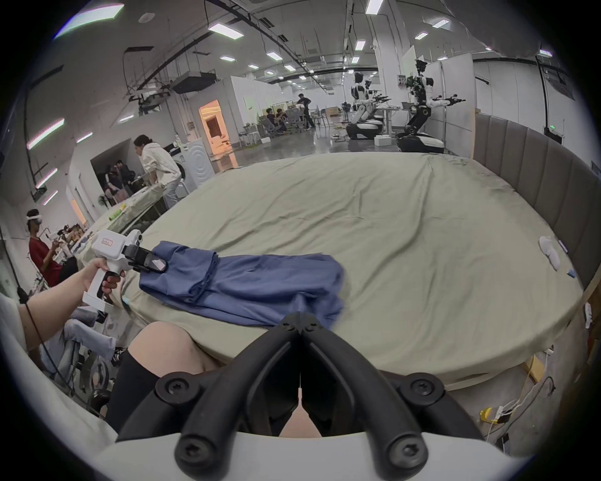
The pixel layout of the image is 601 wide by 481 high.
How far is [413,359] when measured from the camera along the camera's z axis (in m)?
0.181

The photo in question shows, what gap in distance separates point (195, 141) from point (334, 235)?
3.053 meters

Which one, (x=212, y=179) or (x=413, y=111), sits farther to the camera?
(x=413, y=111)

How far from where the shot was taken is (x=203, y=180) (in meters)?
2.588

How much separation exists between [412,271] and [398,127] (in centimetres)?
596.4

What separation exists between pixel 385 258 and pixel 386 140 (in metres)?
3.416

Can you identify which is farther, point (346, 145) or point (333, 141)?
point (333, 141)

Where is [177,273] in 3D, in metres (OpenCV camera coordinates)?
(-0.286, 0.075, 0.347)

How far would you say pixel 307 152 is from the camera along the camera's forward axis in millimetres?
3260

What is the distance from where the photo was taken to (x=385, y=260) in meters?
0.328

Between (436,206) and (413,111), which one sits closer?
(436,206)

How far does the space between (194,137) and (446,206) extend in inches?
344.26

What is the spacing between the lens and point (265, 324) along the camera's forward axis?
273mm

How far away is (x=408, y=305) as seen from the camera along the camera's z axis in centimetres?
24.6

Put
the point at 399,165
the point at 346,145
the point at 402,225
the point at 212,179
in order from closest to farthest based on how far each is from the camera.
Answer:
the point at 402,225
the point at 399,165
the point at 212,179
the point at 346,145

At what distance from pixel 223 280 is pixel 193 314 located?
0.100 m

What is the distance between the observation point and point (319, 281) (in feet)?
0.981

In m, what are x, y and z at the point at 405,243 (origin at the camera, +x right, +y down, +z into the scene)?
(0.232, 0.005, 0.350)

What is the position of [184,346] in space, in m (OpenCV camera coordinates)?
(-0.192, 0.174, 0.219)

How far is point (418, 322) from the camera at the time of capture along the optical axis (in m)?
0.220

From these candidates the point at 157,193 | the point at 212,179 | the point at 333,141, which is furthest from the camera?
the point at 333,141

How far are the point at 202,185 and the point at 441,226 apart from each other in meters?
1.334

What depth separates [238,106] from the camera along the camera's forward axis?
5.387 m
